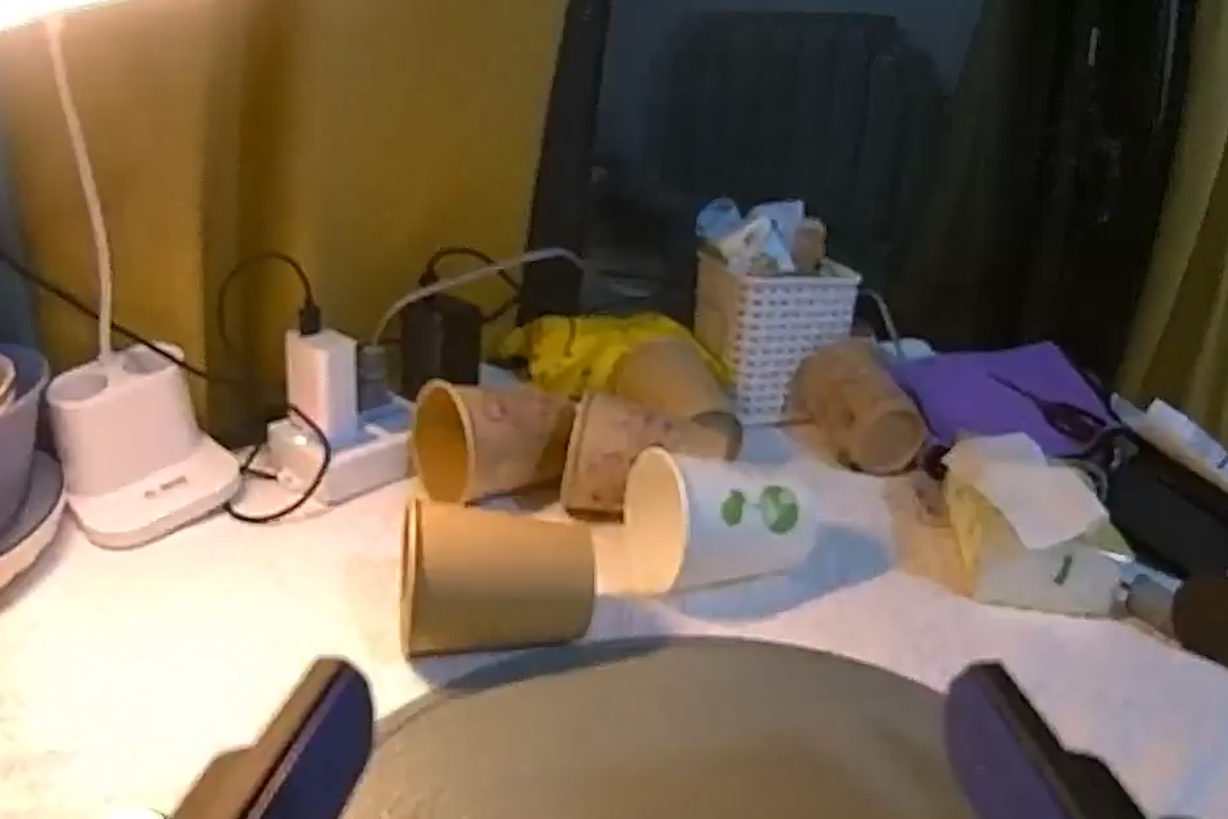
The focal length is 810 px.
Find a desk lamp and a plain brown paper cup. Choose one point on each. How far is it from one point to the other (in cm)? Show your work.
Desk lamp: at (143, 471), depth ≈ 40.3 cm
Plain brown paper cup: at (486, 579), depth ≈ 31.8 cm
Offset across the image ≈ 23.4 cm
Depth offset = 40.3 - 31.8 = 8.5 cm
Straight-line distance = √(offset across the image² + depth offset²) = √(23.4² + 8.5²) = 24.9 cm
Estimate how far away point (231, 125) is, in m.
0.397
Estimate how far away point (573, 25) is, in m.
0.539
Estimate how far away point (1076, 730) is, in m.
0.324
